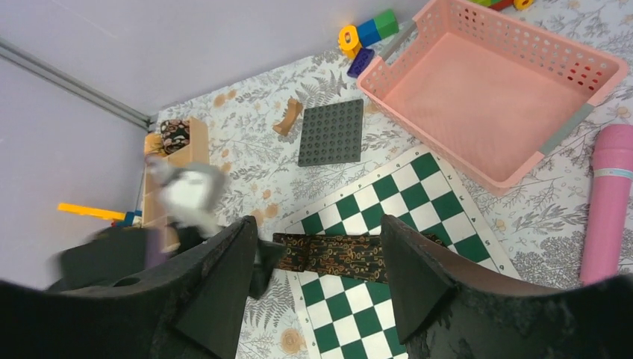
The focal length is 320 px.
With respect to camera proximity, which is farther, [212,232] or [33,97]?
[33,97]

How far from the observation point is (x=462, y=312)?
63mm

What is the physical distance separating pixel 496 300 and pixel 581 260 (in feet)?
1.513

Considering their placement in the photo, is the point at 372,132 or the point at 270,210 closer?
the point at 372,132

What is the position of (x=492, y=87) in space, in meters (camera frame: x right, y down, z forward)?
(0.281, -0.156, 0.521)

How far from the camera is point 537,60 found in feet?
1.570

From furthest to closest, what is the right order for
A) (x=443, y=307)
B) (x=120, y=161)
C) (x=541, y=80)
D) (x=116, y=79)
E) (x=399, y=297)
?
1. (x=120, y=161)
2. (x=116, y=79)
3. (x=541, y=80)
4. (x=399, y=297)
5. (x=443, y=307)

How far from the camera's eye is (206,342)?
0.083m

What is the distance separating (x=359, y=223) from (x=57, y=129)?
0.757 metres

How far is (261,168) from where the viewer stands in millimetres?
691

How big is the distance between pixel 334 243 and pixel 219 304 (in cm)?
46.3

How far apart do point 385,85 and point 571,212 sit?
13.53 inches

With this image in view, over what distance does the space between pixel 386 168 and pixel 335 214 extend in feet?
0.394

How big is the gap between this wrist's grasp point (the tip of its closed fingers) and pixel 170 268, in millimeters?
74

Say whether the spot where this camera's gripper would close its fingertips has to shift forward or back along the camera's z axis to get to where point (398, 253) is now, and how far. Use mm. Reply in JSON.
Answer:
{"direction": "back", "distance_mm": 36}

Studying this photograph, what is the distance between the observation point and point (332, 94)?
66.7cm

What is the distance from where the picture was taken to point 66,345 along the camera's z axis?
0.140 ft

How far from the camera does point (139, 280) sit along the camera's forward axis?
0.077m

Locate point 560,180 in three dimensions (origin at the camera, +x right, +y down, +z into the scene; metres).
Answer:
(0.334, -0.004, 0.442)

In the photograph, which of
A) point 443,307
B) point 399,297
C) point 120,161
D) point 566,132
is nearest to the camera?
point 443,307

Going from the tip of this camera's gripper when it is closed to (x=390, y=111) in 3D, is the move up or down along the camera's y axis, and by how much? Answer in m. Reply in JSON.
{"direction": "up", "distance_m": 0.130}

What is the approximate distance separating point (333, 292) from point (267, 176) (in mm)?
275

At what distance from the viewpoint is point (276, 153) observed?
0.685m

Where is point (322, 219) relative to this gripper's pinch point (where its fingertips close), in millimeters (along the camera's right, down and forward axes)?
(5, 47, 436)

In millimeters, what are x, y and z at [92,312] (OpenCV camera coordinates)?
(-33, 19, 46)

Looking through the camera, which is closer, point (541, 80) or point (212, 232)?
point (212, 232)

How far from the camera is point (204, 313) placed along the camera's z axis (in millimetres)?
82
